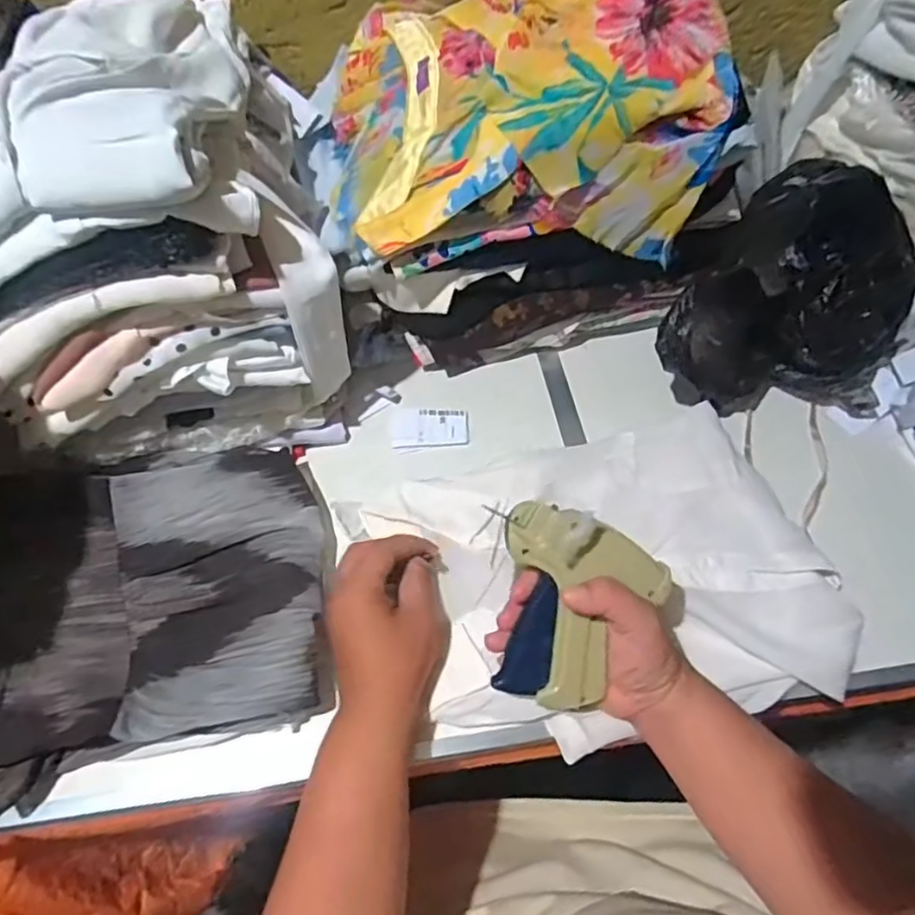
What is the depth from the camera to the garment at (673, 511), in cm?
47.9
